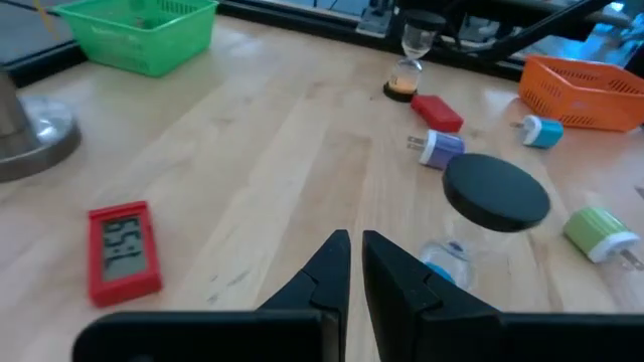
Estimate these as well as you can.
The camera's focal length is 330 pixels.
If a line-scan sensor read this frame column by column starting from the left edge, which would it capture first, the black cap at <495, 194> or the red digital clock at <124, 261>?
The red digital clock

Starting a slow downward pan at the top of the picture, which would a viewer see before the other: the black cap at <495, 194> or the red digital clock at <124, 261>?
The black cap

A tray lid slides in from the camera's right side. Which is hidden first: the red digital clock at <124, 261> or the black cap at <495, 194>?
The black cap

